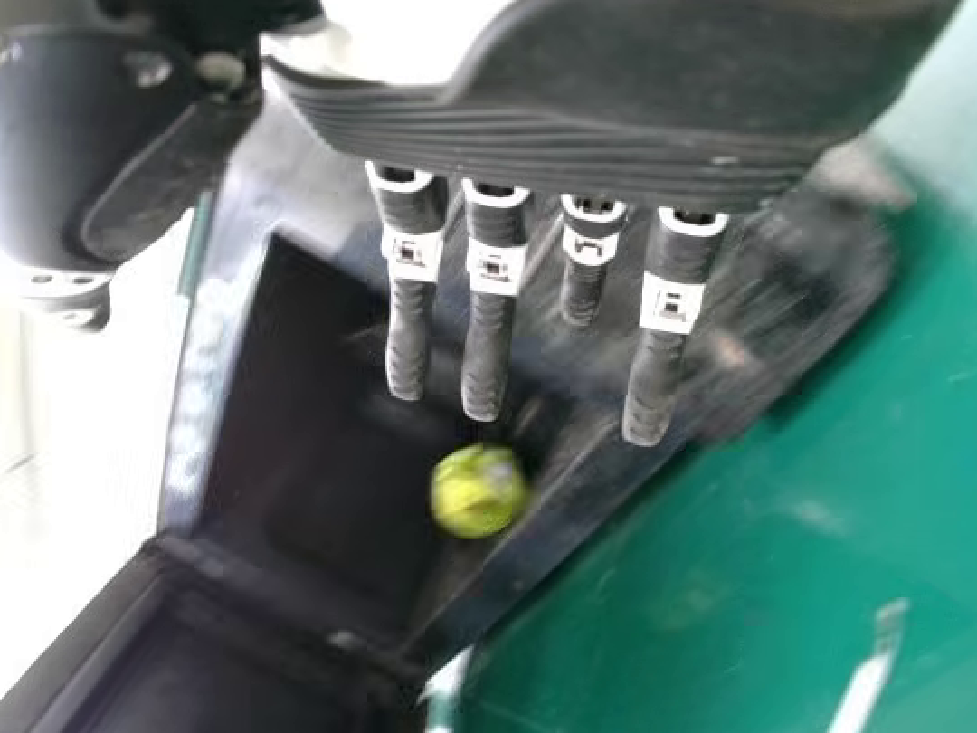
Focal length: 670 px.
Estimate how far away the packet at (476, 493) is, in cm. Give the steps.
Physical span ≈ 5.8 cm
Endpoints: (460, 449), (493, 536)
Span in the image = √((493 - 460)² + (536 - 449)²) = 93 px
Distance = focal length · physical span / span in the image = 670 · 5.8 / 93 = 41.8 cm
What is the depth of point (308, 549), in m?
0.500
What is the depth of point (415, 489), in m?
0.595
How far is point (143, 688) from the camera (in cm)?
34.8
